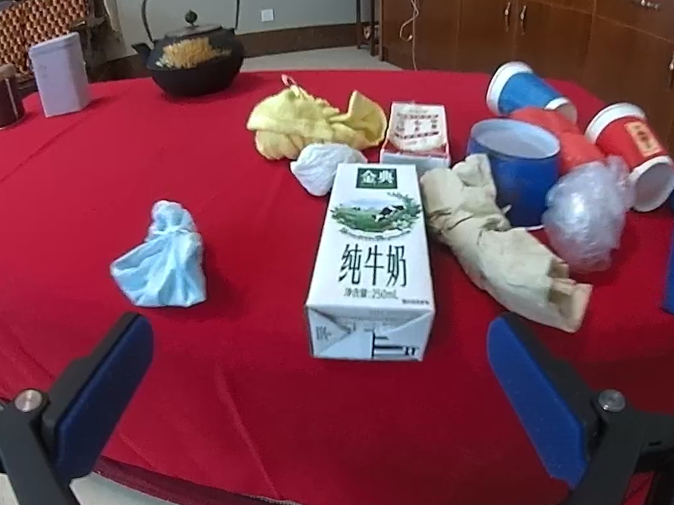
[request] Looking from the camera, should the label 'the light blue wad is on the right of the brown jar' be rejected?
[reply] no
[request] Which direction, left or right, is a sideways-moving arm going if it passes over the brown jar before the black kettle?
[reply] right
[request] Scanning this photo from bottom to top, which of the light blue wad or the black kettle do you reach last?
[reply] the black kettle
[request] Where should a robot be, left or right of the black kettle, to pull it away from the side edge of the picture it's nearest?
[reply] right
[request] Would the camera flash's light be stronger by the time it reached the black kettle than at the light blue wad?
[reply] no
